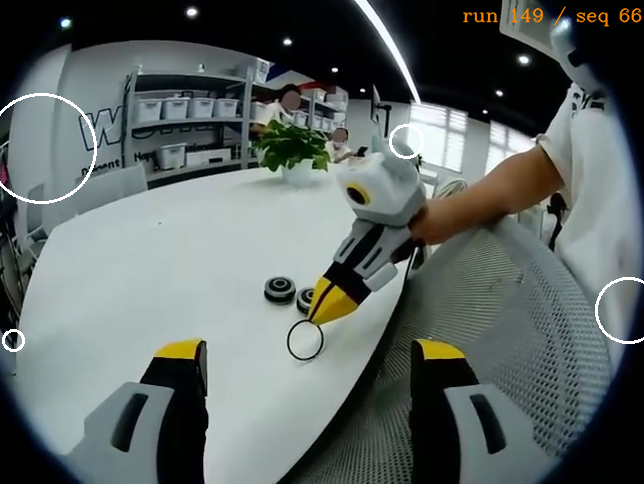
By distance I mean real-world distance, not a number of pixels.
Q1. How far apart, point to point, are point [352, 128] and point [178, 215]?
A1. about 600.5 centimeters

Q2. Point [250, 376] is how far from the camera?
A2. about 17.8 centimeters

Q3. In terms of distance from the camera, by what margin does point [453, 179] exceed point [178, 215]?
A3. about 47.2 centimeters

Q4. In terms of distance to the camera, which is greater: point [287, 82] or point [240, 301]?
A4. point [287, 82]

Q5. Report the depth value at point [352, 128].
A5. about 536.1 centimeters

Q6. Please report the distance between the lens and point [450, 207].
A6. about 21.9 centimeters

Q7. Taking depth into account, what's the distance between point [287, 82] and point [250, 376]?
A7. about 447.4 centimeters

